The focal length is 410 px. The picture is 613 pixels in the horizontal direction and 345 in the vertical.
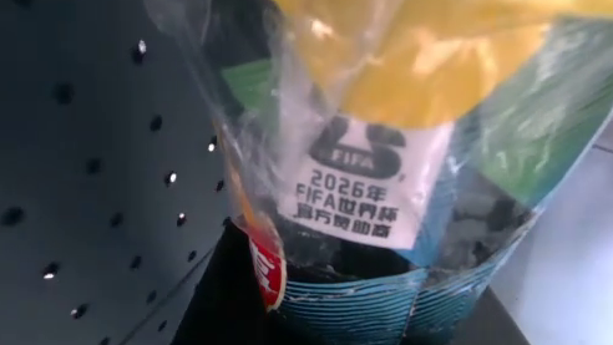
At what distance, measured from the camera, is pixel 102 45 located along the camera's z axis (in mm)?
102

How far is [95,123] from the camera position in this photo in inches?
4.28

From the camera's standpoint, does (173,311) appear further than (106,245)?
Yes

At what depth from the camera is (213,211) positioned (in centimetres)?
17.7

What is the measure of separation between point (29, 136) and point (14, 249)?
0.031 m

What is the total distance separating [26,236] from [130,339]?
76 millimetres

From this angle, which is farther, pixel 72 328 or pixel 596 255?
pixel 596 255

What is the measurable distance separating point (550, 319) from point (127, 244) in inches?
10.05

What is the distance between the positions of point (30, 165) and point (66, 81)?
0.073 ft

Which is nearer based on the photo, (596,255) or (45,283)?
(45,283)

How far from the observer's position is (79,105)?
0.102 meters

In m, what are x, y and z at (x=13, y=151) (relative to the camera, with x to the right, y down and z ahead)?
(-0.068, -0.005, 0.092)

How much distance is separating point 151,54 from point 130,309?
98 millimetres

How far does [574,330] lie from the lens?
251 mm

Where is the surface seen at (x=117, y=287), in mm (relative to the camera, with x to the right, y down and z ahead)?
(-68, 41, 142)

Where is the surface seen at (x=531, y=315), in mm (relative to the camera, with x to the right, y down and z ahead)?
(143, 91, 256)

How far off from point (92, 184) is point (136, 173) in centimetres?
1.5

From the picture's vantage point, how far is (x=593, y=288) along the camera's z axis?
0.277m

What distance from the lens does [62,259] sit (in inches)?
4.59

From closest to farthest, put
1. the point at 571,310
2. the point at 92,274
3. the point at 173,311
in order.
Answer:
the point at 92,274 → the point at 173,311 → the point at 571,310

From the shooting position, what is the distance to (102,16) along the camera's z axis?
0.325ft

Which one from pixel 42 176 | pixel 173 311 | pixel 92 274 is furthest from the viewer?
pixel 173 311

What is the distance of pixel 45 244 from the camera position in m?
0.109
